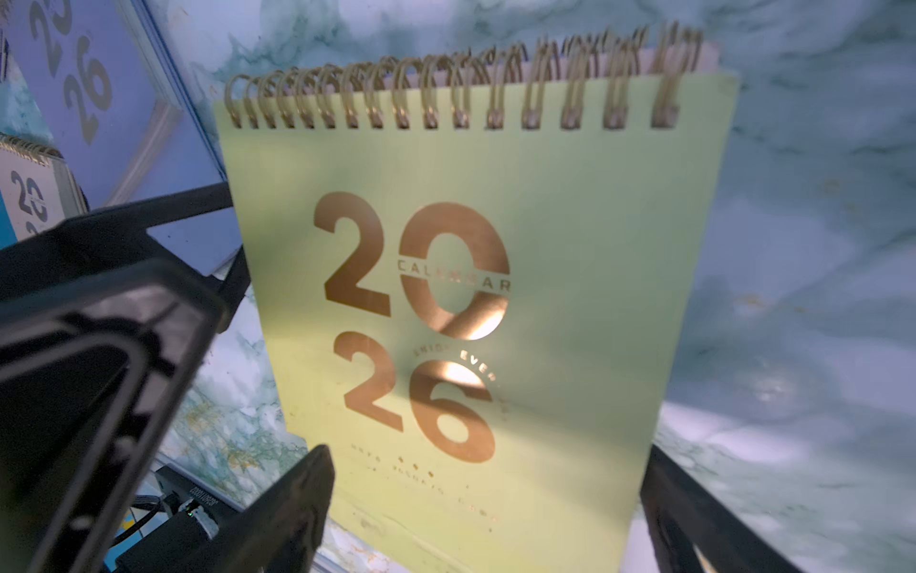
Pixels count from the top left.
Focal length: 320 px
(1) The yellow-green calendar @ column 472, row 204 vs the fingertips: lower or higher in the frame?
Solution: Higher
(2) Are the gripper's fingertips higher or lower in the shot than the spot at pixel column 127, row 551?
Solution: Higher
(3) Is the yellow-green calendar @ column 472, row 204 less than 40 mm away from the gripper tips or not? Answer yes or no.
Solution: No
